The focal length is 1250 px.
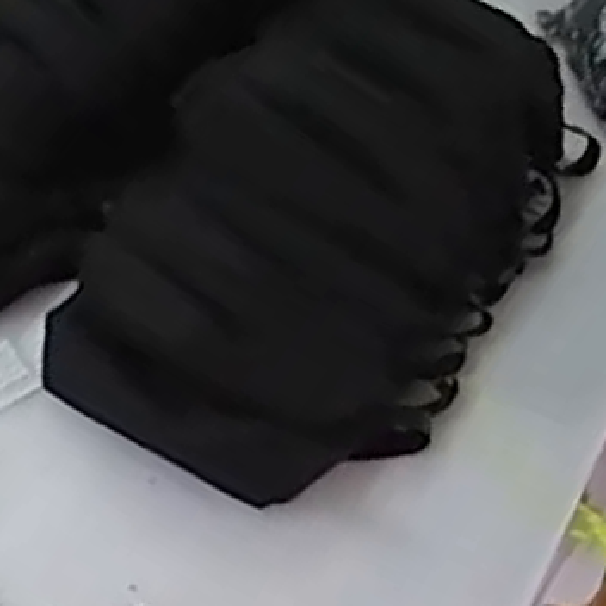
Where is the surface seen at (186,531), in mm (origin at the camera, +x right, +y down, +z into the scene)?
(-61, 120, 659)

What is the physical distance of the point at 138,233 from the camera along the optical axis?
0.70m

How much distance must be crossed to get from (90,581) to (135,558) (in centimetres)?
2.5

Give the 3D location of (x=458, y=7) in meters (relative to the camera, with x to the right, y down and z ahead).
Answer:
(0.096, -0.182, 0.775)

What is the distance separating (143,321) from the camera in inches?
26.30

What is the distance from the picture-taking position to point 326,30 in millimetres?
769

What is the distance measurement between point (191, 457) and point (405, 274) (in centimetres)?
15.3

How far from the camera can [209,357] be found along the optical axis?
652 millimetres

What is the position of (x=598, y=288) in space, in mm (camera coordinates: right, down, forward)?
(179, -9, 752)

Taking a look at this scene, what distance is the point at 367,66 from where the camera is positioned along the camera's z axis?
756mm

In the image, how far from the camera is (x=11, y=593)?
0.64m

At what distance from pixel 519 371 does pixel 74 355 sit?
246 mm

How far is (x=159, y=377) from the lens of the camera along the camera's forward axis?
25.84 inches

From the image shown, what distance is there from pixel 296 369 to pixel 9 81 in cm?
24.7

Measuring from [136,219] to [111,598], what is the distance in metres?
0.21

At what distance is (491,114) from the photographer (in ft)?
2.48

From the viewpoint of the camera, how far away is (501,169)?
0.76 meters

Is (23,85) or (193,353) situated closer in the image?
(193,353)

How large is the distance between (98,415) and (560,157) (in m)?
0.33

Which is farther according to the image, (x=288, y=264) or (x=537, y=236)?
(x=537, y=236)

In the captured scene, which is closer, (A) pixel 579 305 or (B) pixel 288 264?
(B) pixel 288 264
